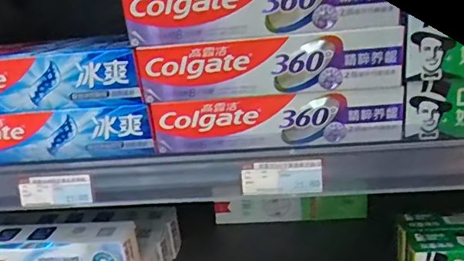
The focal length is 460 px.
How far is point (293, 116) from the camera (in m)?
0.411
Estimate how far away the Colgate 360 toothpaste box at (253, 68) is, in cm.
40.5
